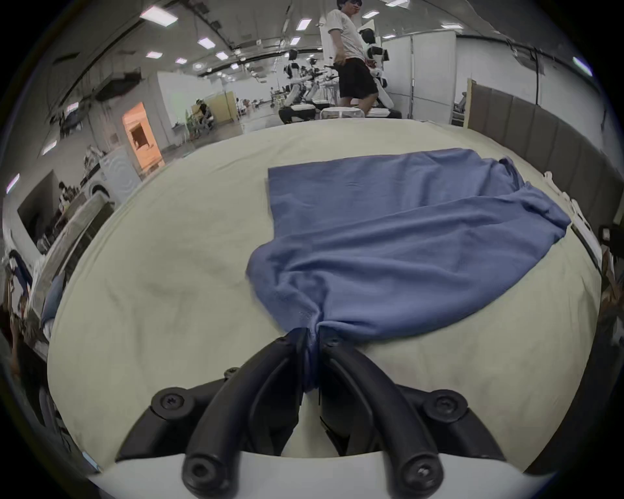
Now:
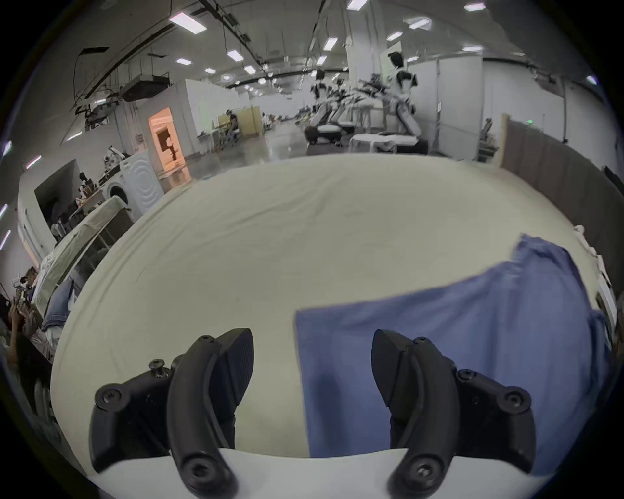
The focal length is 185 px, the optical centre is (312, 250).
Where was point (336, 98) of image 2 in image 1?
[309, 77]
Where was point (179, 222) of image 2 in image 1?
[165, 182]
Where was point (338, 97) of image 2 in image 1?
[311, 76]
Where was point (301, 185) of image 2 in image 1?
[270, 140]
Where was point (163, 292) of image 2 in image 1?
[155, 221]
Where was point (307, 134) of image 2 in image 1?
[281, 113]
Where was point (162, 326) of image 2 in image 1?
[152, 239]
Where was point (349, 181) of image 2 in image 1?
[311, 134]
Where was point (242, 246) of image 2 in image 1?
[220, 178]
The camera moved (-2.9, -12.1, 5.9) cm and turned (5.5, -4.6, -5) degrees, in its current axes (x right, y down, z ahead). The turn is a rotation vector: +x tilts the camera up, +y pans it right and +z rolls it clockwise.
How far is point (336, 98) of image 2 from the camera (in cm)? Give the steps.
Same point in image 1: (309, 77)
Lens distortion: too large to triangulate
Depth by eye ≈ 265.9 cm
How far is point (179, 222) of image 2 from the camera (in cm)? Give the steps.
Same point in image 1: (165, 182)
Lens distortion: too large to triangulate
Depth by eye ≈ 41.1 cm
